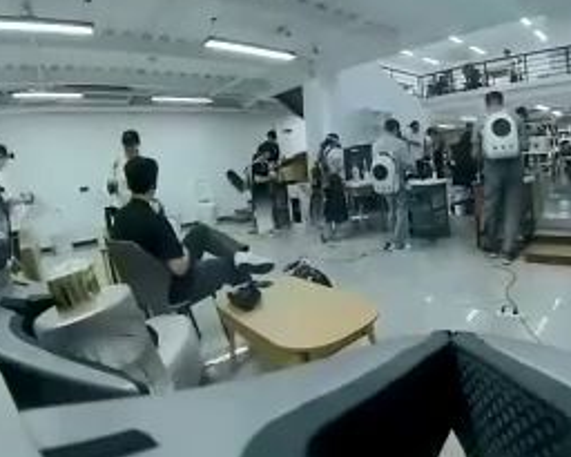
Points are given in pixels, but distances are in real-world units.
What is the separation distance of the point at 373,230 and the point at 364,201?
489 millimetres

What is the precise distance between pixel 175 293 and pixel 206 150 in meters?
4.687

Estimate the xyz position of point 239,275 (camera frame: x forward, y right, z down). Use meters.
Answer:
(2.351, -0.295, 0.298)

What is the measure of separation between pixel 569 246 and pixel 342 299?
256.4cm

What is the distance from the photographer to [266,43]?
476.4 centimetres

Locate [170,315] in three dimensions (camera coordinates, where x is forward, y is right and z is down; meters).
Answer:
(1.998, -0.634, 0.468)

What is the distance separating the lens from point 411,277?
3129mm

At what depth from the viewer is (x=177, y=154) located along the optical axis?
6386 mm

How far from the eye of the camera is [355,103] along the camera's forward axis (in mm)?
5058

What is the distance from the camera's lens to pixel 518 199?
273.5 cm

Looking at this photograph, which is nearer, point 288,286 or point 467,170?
point 288,286

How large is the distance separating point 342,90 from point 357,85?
25.9cm

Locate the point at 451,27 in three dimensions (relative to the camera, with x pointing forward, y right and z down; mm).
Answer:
(3502, 1943, -2619)

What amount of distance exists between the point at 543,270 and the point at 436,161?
98.84 inches

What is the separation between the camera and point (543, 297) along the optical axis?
6.616ft

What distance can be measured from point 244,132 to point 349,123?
6.661 ft

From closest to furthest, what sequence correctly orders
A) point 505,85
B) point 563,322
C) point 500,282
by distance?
1. point 563,322
2. point 500,282
3. point 505,85

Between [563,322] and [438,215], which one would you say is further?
[438,215]

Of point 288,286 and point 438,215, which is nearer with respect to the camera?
point 288,286

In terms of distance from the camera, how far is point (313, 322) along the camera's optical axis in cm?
159.0

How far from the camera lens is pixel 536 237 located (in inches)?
116.55

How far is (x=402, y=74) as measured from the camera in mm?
4743

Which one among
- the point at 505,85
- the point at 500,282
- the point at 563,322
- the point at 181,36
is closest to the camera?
the point at 563,322
